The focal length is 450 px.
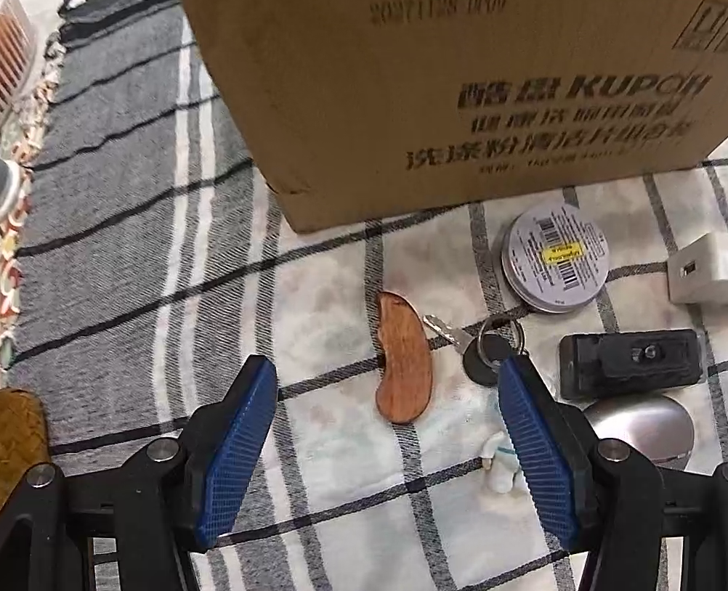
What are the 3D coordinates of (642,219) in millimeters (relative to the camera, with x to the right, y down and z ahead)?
(144, -37, 197)

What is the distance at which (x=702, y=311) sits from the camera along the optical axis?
182 mm

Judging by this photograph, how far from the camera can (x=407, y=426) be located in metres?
0.18

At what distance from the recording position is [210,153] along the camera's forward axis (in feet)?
0.74

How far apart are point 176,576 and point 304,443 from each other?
13.4 cm

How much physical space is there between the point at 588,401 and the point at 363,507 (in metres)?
0.10

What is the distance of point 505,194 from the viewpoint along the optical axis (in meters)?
0.20

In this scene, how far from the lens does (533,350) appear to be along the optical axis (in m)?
0.19

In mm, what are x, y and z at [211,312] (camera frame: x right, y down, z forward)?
(-72, 9, 203)

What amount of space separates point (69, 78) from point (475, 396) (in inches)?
13.81

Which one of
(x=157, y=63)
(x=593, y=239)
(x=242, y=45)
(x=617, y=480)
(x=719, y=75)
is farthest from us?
(x=157, y=63)

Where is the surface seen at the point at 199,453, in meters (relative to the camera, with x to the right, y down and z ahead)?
(-0.033, 0.032, 0.082)

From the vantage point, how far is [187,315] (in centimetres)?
20.4

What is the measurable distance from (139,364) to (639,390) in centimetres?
22.7

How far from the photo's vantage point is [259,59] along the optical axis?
0.309 ft

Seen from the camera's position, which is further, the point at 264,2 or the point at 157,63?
the point at 157,63

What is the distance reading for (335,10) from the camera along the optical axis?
0.08m

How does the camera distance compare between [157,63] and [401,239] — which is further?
[157,63]

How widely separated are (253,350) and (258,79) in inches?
4.95

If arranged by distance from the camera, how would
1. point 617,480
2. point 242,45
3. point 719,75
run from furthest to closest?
point 719,75 → point 242,45 → point 617,480

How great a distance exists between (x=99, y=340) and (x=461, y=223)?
0.19 metres

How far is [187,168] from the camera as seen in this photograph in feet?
0.73

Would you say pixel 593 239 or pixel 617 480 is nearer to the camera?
pixel 617 480
